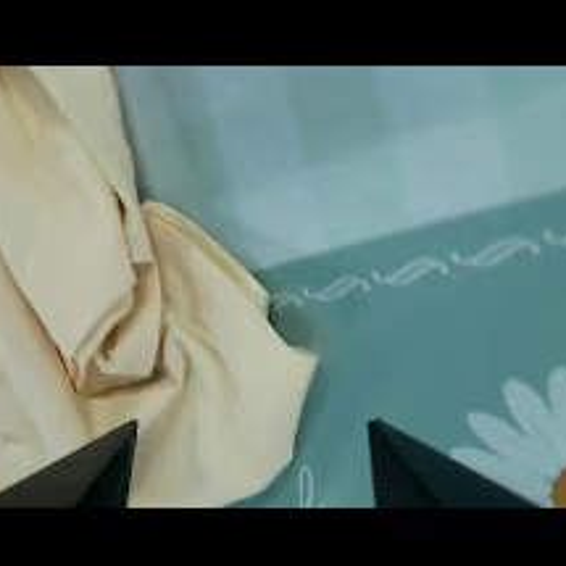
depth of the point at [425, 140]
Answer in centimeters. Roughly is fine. I'd say 27 cm.
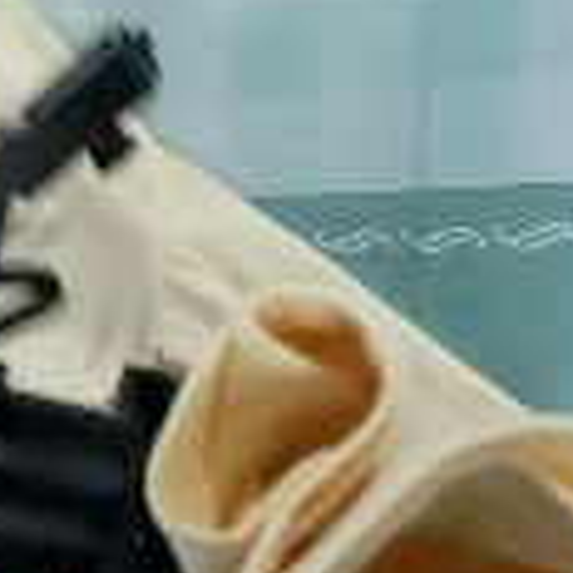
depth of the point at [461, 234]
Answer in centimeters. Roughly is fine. I'd say 42 cm.
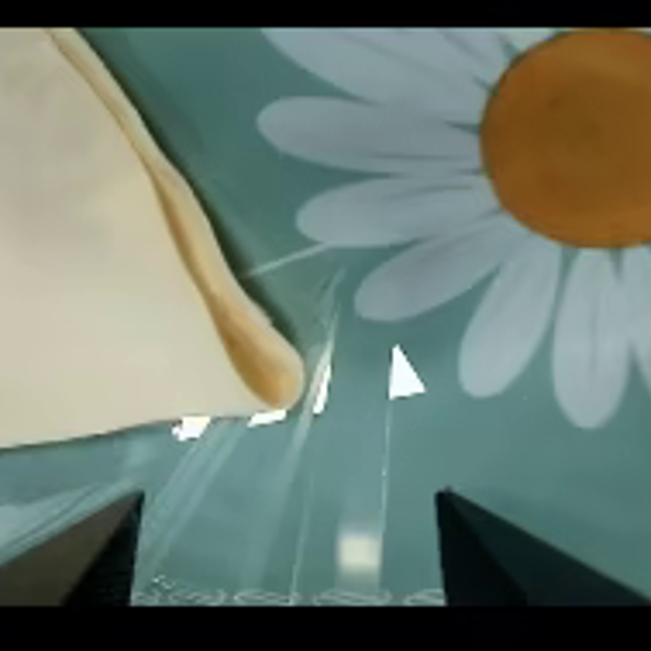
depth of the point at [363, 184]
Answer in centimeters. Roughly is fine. I'd say 18 cm.
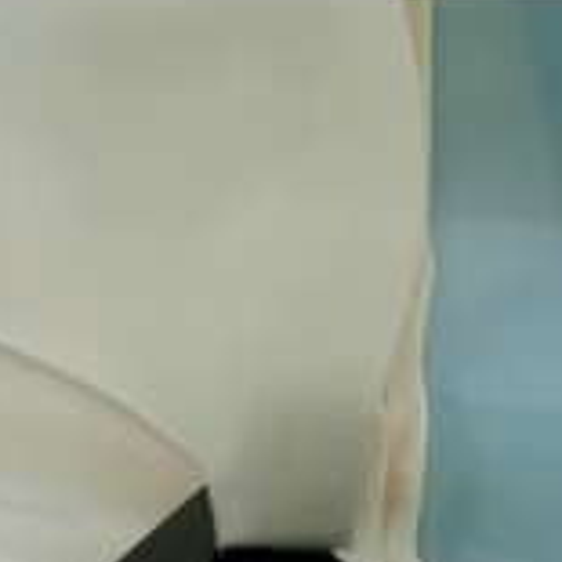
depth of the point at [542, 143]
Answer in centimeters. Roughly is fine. I'd say 17 cm.
